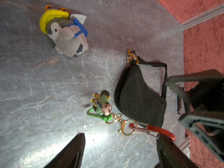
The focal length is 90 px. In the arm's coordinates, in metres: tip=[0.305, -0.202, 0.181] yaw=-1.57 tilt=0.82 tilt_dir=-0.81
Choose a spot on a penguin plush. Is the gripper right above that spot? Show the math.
Penguin plush: pixel (65, 33)
Going straight down, the gripper lands at: (77, 108)
Error right in the image ≈ -0.038 m
Error up in the image ≈ 0.139 m
Image right, in the arm's axes = (cos(yaw), sin(yaw)) = (cos(-1.57), sin(-1.57)) = (0.001, -1.000)
Image up, in the arm's axes = (-sin(yaw), cos(yaw)) = (1.000, 0.001)
Move = error right × image right + error up × image up = -0.038 × (0.001, -1.000) + 0.139 × (1.000, 0.001) = (0.139, 0.038) m
Target = tip + move = (0.305, -0.202) + (0.139, 0.038) = (0.444, -0.164) m
Distance to move = √(0.139² + 0.038²) = 0.144 m
Lined up (within 0.02 m)? 0.144 ≥ 0.02, so no
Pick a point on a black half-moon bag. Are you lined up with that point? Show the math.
Black half-moon bag: pixel (139, 98)
Going straight down, the gripper lands at: (77, 108)
Error right in the image ≈ 0.198 m
Error up in the image ≈ 0.012 m
Image right, in the arm's axes = (cos(yaw), sin(yaw)) = (cos(-1.57), sin(-1.57)) = (0.001, -1.000)
Image up, in the arm's axes = (-sin(yaw), cos(yaw)) = (1.000, 0.001)
Move = error right × image right + error up × image up = 0.198 × (0.001, -1.000) + 0.012 × (1.000, 0.001) = (0.012, -0.198) m
Target = tip + move = (0.305, -0.202) + (0.012, -0.198) = (0.317, -0.400) m
Distance to move = √(0.012² + (-0.198)²) = 0.198 m
Lined up (within 0.02 m)? 0.198 ≥ 0.02, so no
